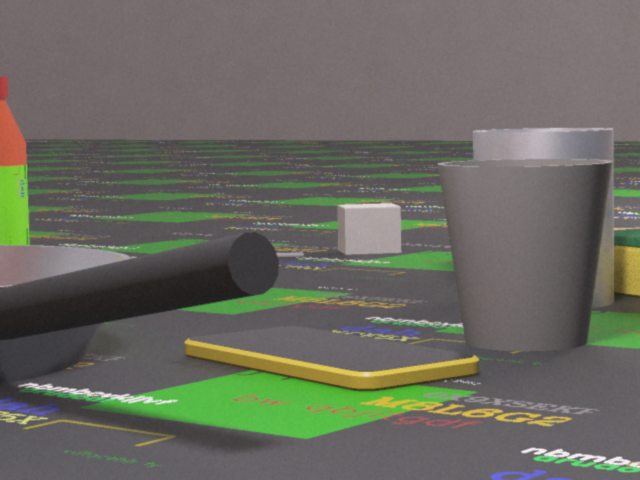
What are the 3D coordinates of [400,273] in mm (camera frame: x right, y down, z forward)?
(54, 23, 1167)

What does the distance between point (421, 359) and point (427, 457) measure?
0.160 metres

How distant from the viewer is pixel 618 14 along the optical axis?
3806 mm

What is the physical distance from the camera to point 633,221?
1574 mm

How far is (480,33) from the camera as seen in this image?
4028 mm

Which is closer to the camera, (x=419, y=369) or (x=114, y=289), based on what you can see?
(x=114, y=289)

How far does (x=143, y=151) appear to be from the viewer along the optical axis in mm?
3752

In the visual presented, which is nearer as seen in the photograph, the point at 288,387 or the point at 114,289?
the point at 114,289

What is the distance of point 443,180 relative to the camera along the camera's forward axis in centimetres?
82.6

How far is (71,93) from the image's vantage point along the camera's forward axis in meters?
4.870

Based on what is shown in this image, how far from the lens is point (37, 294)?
2.239 feet

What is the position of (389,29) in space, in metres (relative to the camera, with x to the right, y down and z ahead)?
(0.167, -0.507, 4.185)

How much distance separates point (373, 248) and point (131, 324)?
1.309 feet

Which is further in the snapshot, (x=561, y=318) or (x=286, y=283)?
(x=286, y=283)

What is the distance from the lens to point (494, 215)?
803mm

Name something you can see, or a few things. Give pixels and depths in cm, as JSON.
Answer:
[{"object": "cup", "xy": [525, 248], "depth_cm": 80.2}, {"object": "phone", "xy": [333, 358], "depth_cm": 74.9}]

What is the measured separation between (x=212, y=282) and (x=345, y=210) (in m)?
0.709

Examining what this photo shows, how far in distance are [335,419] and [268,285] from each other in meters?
0.081
